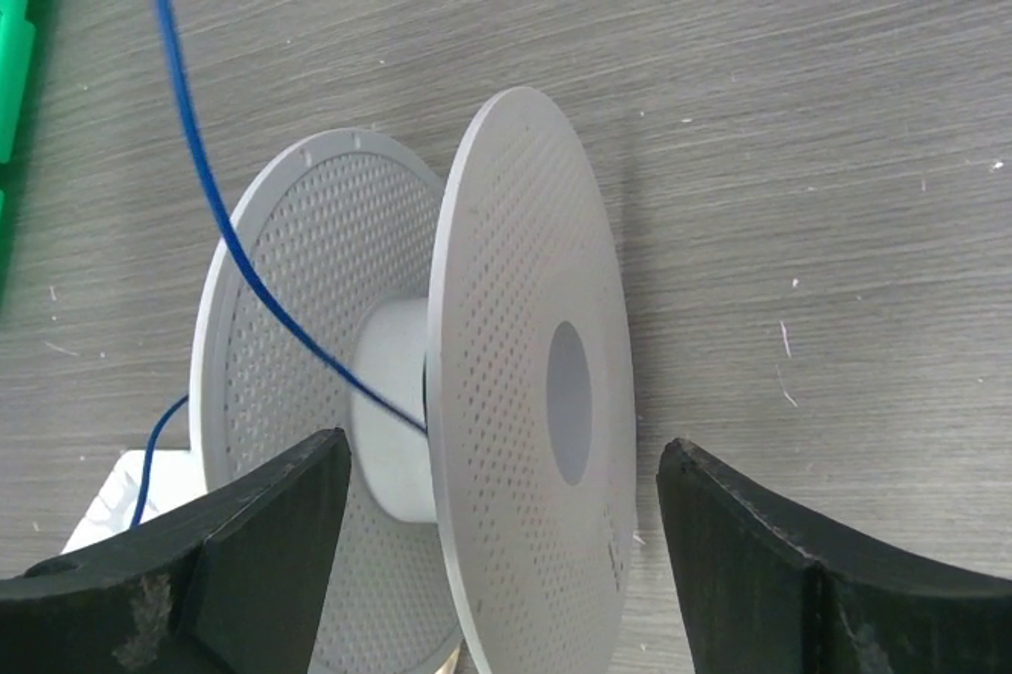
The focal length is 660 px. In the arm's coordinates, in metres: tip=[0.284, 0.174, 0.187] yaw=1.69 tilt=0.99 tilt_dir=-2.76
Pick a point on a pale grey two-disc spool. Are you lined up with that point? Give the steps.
Pale grey two-disc spool: at (335, 212)
Spot straight below the gripper: (500, 453)
Error right in the image: about -0.065 m
Error up in the image: about 0.070 m
Image right, in the arm's axes = (cos(yaw), sin(yaw)) = (cos(1.69), sin(1.69)) = (-0.119, 0.993)
Image up, in the arm's axes = (-sin(yaw), cos(yaw)) = (-0.993, -0.119)
Move = error right * image right + error up * image up = -0.065 * (-0.119, 0.993) + 0.070 * (-0.993, -0.119) = (-0.062, -0.073) m
New position = tip + move = (0.284, 0.174) + (-0.062, -0.073) = (0.222, 0.101) m
Distance to move = sqrt((-0.062)^2 + (-0.073)^2) = 0.096 m
Lined up (within 0.02 m)? 0.096 >= 0.02, so no
